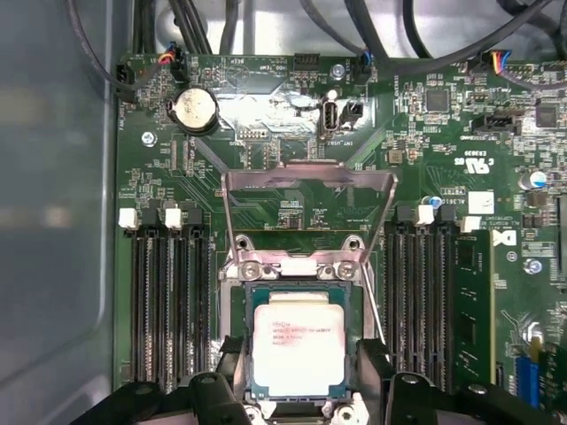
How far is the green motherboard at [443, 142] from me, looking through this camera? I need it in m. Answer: 0.182 meters
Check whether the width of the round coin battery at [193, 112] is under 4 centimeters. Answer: yes
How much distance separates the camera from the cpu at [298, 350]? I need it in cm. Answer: 16.8 centimeters
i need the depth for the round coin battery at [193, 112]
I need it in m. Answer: 0.172 meters
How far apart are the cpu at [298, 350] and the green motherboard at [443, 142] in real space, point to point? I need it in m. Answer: 0.129 meters
